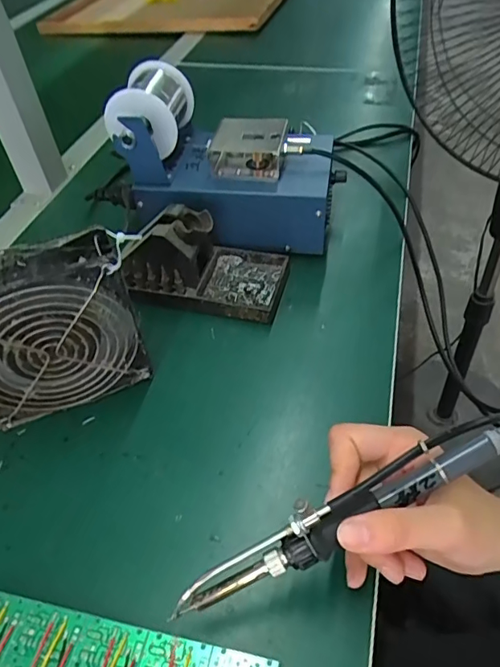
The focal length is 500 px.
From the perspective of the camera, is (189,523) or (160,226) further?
(160,226)

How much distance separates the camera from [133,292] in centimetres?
44.4

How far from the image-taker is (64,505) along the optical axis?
327mm

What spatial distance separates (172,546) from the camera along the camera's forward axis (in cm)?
30.3

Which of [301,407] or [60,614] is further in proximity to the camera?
[301,407]

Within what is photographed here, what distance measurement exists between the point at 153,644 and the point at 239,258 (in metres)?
0.319

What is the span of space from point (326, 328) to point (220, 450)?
0.147m

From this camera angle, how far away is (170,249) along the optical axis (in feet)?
1.348

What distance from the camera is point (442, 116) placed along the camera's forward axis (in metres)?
0.594

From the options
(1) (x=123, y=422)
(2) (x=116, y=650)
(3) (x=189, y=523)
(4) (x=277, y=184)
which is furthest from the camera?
(4) (x=277, y=184)

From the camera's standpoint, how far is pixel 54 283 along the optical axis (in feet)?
0.986

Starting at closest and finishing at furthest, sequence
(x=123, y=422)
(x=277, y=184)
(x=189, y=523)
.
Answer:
(x=189, y=523) < (x=123, y=422) < (x=277, y=184)

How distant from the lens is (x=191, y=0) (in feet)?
4.129

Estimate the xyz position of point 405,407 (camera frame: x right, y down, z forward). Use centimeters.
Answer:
(38.0, 18.0, 121.5)

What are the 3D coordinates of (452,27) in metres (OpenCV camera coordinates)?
(0.202, -0.304, 0.494)

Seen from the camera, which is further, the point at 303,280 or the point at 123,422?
the point at 303,280

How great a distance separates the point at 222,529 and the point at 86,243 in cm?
20.3

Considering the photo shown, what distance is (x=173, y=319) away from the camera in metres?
0.430

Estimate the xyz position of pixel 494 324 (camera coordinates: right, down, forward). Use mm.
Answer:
(669, -25, 1359)

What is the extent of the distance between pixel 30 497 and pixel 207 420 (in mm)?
128

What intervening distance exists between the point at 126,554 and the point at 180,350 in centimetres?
15.8

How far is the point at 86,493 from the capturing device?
0.331 meters

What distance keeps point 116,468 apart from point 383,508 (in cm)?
18.5
